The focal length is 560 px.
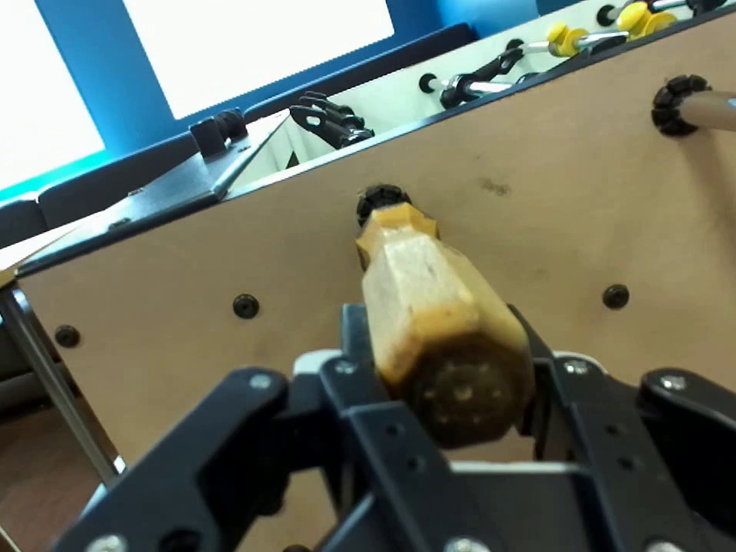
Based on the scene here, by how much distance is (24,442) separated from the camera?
2.282 meters

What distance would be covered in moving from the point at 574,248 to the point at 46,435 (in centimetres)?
255.6

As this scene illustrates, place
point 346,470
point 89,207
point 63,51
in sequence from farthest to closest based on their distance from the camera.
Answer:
point 63,51 → point 89,207 → point 346,470

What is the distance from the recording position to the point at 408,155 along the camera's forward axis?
282mm

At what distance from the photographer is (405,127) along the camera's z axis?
0.293 metres

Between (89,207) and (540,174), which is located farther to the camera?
(89,207)

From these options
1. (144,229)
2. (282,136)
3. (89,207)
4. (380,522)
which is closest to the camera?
(380,522)

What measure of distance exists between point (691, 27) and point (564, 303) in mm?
143

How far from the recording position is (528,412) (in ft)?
0.451

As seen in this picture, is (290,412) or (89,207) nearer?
(290,412)

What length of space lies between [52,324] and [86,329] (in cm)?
1.8

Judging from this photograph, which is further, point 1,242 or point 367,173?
point 1,242

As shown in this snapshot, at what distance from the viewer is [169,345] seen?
0.306 meters

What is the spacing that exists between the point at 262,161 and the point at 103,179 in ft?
8.313

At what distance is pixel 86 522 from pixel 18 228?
3.069 meters

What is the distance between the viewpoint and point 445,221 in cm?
29.5

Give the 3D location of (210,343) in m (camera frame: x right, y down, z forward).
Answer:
(-0.088, 0.038, 0.308)

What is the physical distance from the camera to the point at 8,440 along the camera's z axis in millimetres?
2352

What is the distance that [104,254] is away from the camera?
28.4cm

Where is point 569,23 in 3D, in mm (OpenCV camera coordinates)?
(339, -429, 986)

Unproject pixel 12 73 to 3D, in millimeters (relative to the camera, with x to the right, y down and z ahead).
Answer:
(-2228, -1275, 3374)

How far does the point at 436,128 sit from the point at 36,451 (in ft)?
8.120

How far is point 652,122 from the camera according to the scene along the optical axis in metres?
0.286
